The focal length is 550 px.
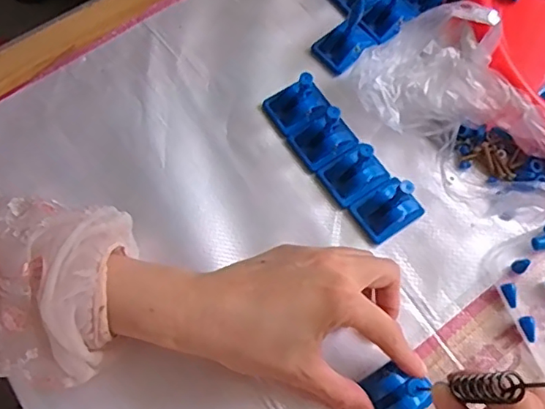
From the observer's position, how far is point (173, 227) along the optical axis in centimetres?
38.6

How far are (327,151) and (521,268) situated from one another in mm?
154

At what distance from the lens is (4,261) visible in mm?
294

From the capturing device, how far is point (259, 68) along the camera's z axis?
0.440m

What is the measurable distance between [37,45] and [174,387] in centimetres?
28.8

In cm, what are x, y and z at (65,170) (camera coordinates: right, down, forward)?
(-15.1, -2.5, 39.1)

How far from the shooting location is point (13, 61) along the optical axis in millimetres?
428

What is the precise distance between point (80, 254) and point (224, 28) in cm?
24.1

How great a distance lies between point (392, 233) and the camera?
39.8cm

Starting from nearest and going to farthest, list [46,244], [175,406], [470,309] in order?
1. [46,244]
2. [175,406]
3. [470,309]

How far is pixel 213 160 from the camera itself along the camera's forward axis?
1.335 ft

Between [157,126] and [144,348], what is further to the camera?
[157,126]

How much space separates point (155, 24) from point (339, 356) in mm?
293

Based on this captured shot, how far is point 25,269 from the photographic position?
291 millimetres

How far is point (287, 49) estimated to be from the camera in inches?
17.59

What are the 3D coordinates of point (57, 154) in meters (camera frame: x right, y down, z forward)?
(-0.158, -0.037, 0.395)

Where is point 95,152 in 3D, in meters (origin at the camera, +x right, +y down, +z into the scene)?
(-0.130, -0.038, 0.394)

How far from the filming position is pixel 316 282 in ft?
1.048

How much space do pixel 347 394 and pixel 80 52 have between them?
32.6cm

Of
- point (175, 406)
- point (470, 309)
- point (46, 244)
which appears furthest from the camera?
point (470, 309)

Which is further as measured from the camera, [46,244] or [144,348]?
[144,348]

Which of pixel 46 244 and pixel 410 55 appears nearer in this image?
pixel 46 244

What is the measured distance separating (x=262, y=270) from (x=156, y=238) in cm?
9.1
